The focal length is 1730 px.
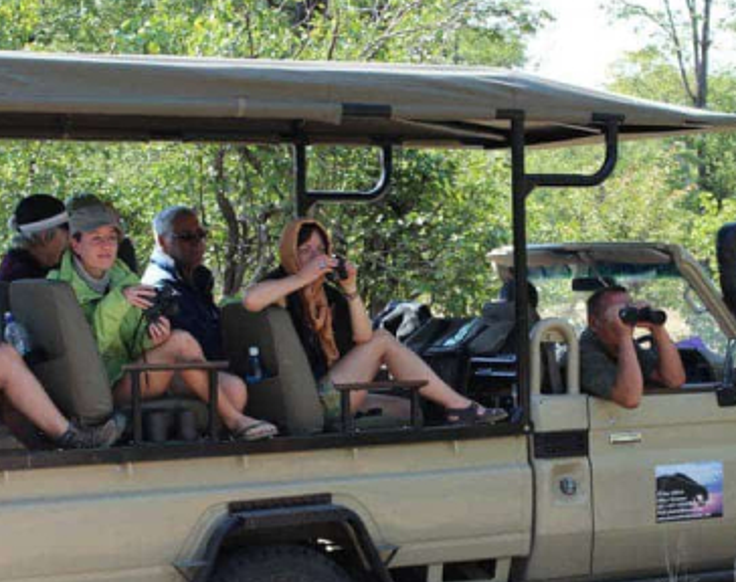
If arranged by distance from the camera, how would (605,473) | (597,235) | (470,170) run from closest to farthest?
(605,473)
(470,170)
(597,235)

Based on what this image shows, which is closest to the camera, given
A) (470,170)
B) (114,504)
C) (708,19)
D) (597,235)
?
(114,504)

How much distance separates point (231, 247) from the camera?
1003cm

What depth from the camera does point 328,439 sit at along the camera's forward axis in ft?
19.6

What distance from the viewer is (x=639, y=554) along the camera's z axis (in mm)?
6709

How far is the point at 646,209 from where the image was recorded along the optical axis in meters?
19.3

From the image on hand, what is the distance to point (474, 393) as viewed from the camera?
7005 mm

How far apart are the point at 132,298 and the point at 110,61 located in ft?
2.95

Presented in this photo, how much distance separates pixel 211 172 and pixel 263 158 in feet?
1.33

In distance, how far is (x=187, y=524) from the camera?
5.73 m

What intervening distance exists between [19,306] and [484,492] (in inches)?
70.9

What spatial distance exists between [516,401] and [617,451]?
49 centimetres

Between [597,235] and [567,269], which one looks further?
[597,235]

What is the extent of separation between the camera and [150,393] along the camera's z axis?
595cm

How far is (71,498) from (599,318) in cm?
239

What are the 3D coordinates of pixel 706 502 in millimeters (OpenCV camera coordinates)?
(1345, 838, 6832)

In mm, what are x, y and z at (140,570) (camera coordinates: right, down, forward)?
(-747, 919, 5646)

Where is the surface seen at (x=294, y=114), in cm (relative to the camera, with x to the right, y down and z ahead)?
(-25, -59, 581)

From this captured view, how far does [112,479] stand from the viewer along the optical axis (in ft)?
18.5

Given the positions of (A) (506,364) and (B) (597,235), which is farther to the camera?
(B) (597,235)

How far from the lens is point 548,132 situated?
7.42 meters

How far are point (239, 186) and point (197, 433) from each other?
3964 millimetres

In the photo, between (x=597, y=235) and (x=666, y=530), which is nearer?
(x=666, y=530)
